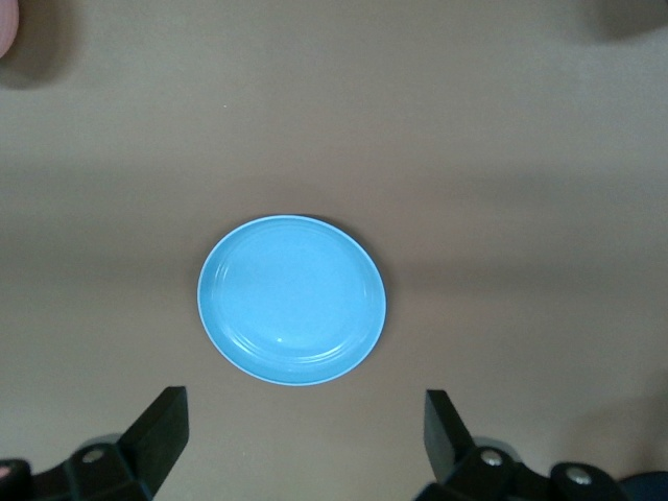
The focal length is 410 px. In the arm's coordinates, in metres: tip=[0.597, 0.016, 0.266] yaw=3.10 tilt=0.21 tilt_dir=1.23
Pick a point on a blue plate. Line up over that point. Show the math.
Blue plate: at (290, 292)
Spot straight below the gripper: (338, 234)
Gap right in the image ~ -0.053 m
Gap up in the image ~ -0.069 m
Image right, in the arm's axes = (cos(yaw), sin(yaw)) = (cos(3.10), sin(3.10)) = (-0.999, 0.042)
Image up, in the arm's axes = (-sin(yaw), cos(yaw)) = (-0.042, -0.999)
Move = gap right * image right + gap up * image up = -0.053 * (-0.999, 0.042) + (-0.069) * (-0.042, -0.999) = (0.056, 0.067) m
Goal = tip + move = (0.597, 0.016) + (0.056, 0.067) = (0.653, 0.083) m
Distance to move = sqrt(0.056**2 + 0.067**2) = 0.087 m
Lined up to begin with (within 0.02 m)? 0.087 >= 0.02, so no
